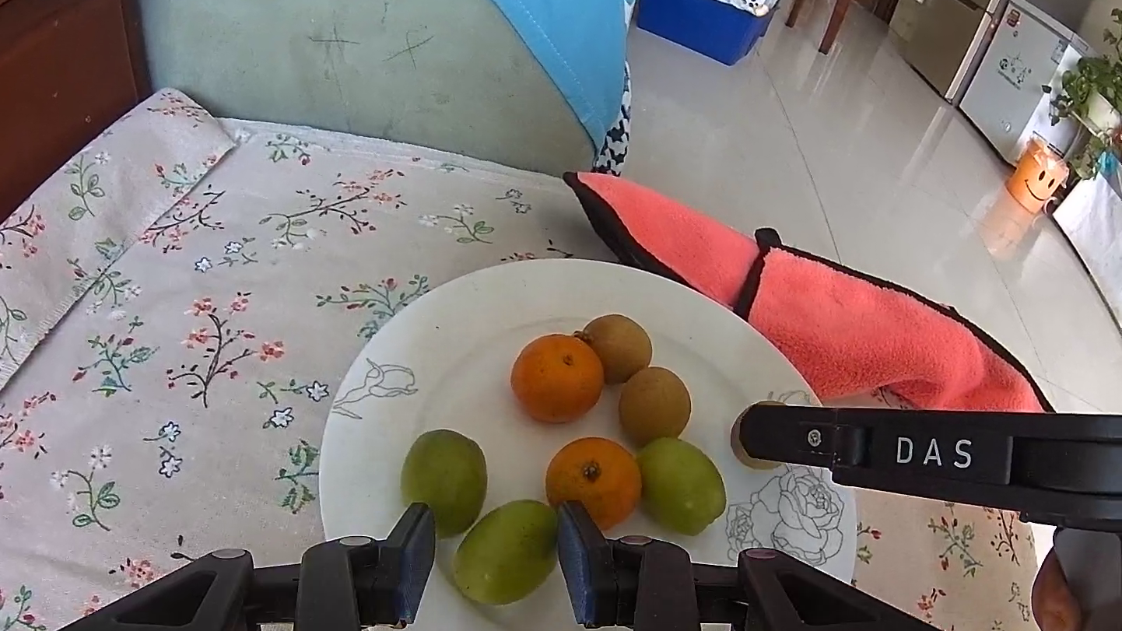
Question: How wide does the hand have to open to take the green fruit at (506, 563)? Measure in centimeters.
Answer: about 3.8 cm

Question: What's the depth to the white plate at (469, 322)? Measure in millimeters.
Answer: about 239 mm

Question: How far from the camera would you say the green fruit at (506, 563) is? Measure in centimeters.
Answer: about 16.2 cm

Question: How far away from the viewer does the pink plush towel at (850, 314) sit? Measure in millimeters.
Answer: about 250 mm

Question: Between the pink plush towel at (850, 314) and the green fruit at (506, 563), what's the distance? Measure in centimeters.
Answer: about 21.1 cm

